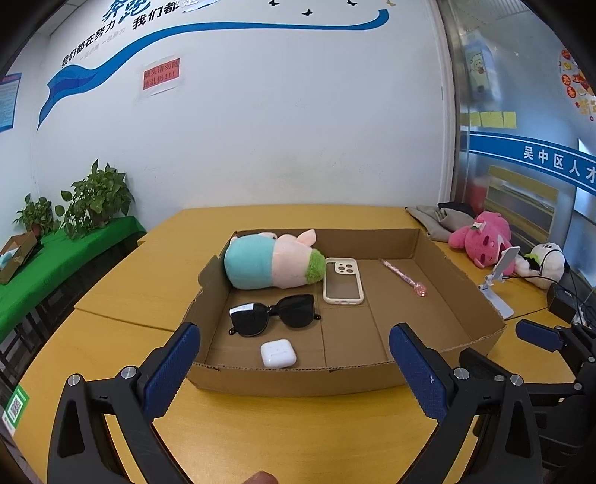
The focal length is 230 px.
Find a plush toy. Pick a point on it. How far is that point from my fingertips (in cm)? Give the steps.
Where the fingertips would meet: at (294, 316), depth: about 13.1 cm
Plush toy: at (257, 261), depth: about 40.6 cm
Ahead = object depth - fingertip depth = 40.6 - 13.1 = 27.5 cm
Right of the fingertips: about -6.6 cm
Down from the fingertips: about -2.7 cm
Straight-line distance = sqrt(ahead^2 + right^2 + down^2) = sqrt(27.5^2 + (-6.6)^2 + (-2.7)^2) = 28.4 cm
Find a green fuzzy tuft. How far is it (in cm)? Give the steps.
Pixel: (315, 271)
Edges: (312, 283), (320, 252)
Size in the image = sqrt((320 - 312)^2 + (283 - 252)^2) = 32 px
Physical size: about 5.9 cm
Depth = focal length * physical size / size in the image = 230 * 5.9 / 32 = 42.4 cm
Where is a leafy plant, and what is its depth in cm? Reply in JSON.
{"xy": [102, 195], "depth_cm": 82.4}
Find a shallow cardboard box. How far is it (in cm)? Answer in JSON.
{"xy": [342, 352], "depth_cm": 30.8}
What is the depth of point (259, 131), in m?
0.89
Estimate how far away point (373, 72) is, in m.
0.73
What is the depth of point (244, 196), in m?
1.04
